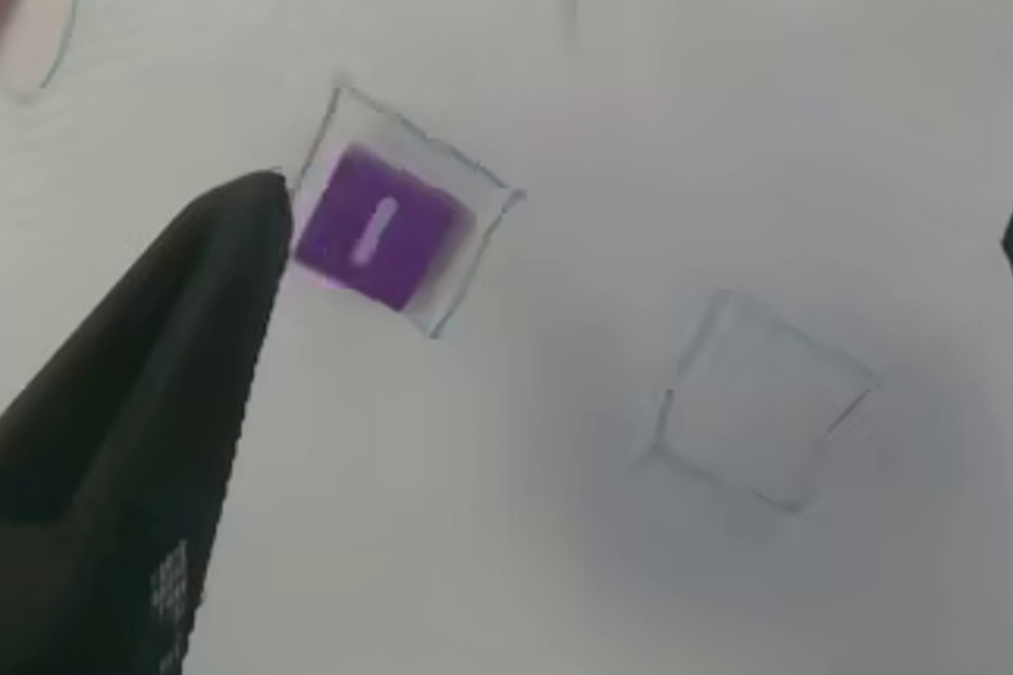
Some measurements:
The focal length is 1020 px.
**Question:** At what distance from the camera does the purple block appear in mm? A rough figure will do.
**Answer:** Close to 244 millimetres.

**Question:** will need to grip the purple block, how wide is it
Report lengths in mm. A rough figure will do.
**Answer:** It's about 31 millimetres across.

